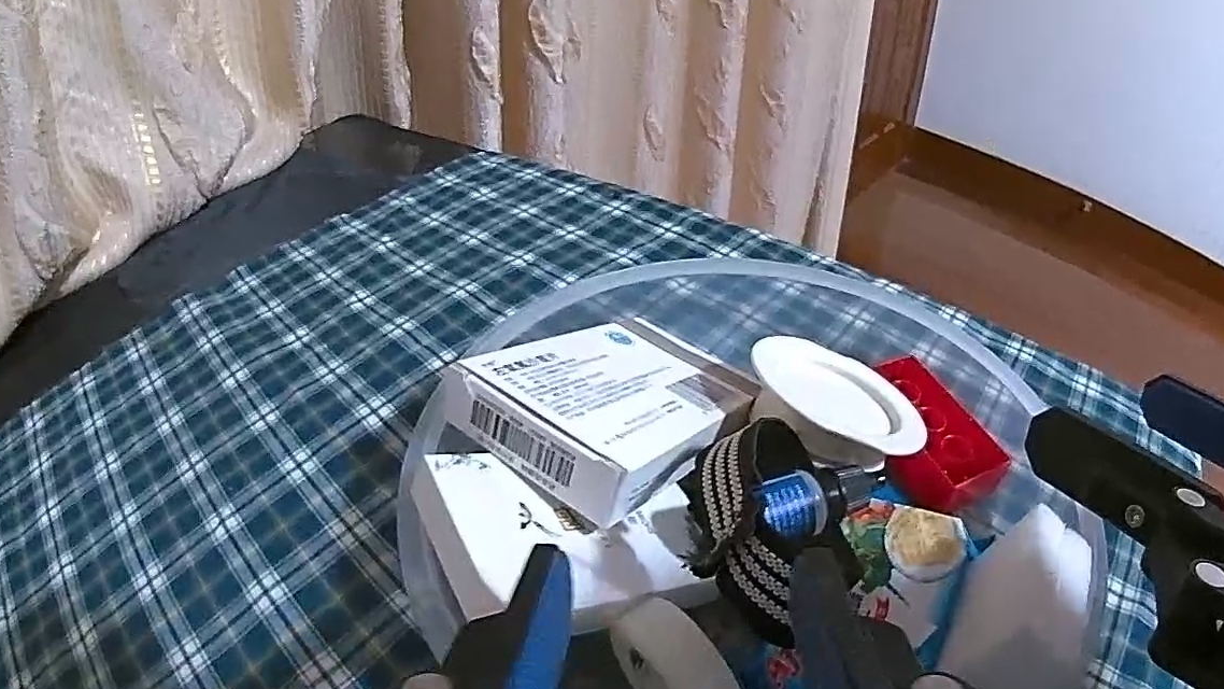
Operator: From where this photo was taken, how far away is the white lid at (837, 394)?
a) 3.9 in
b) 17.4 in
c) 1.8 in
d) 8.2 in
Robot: d)
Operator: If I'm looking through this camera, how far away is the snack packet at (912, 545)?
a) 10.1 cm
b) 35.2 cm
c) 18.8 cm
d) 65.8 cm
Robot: c)
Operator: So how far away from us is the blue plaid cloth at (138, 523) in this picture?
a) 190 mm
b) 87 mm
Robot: a)
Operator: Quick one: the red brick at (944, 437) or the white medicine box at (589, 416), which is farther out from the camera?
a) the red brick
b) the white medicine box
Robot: a)
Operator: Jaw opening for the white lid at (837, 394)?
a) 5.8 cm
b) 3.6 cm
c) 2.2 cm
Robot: a)
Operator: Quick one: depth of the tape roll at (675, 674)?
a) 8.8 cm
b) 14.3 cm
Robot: b)
